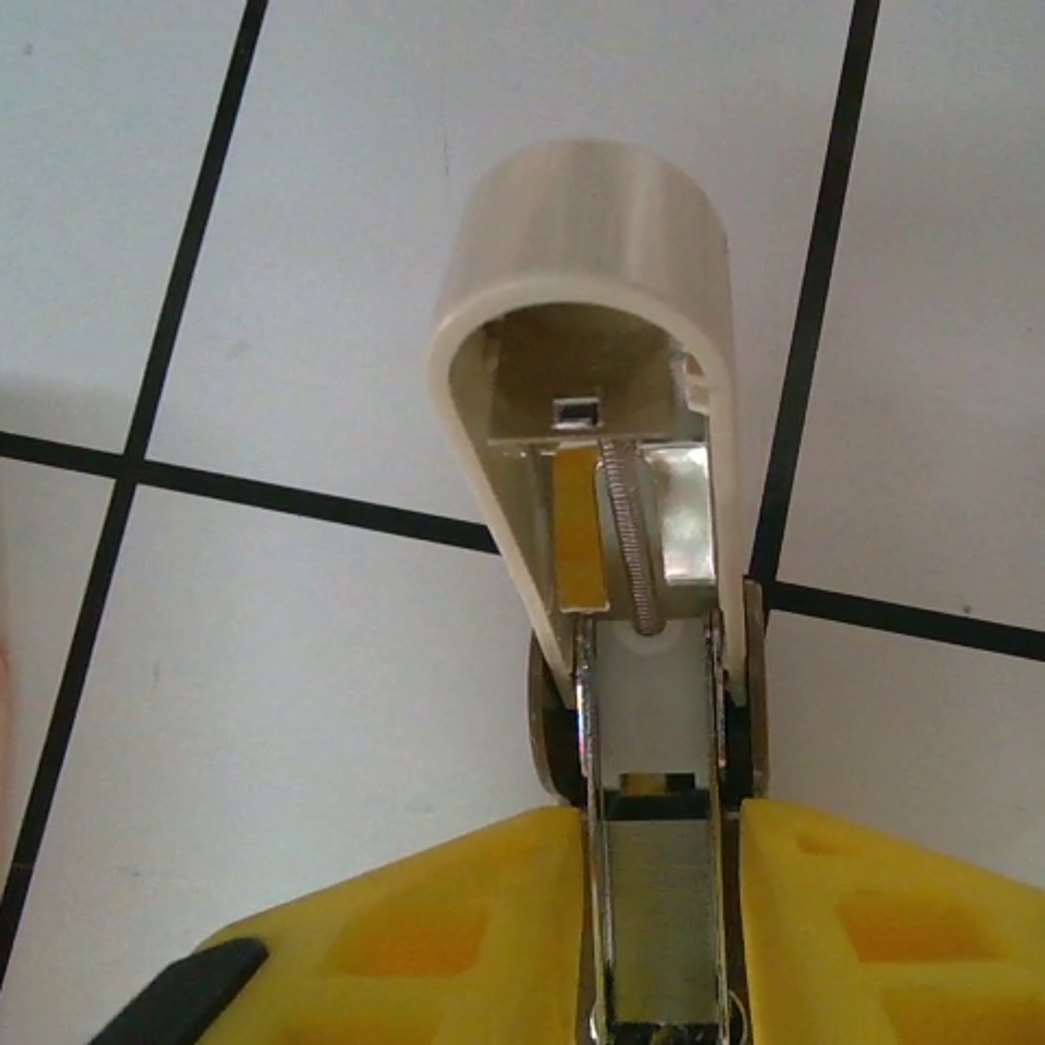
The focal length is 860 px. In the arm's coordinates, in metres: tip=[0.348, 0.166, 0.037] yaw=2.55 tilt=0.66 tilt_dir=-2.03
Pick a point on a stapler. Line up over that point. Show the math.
Stapler: pixel (671, 904)
Where the gripper would land: (662, 841)
Error right in the image ~ 0.000 m
Error up in the image ~ -0.007 m
Image right, in the arm's axes = (cos(yaw), sin(yaw)) = (cos(2.55), sin(2.55)) = (-0.830, 0.558)
Image up, in the arm's axes = (-sin(yaw), cos(yaw)) = (-0.558, -0.830)
Move = error right * image right + error up * image up = 0.000 * (-0.830, 0.558) + (-0.007) * (-0.558, -0.830) = (0.004, 0.006) m
New position = tip + move = (0.348, 0.166) + (0.004, 0.006) = (0.352, 0.172) m
Length of the move = sqrt(0.004**2 + 0.006**2) = 0.007 m
Already lined up (within 0.02 m)? 0.007 < 0.02, so yes
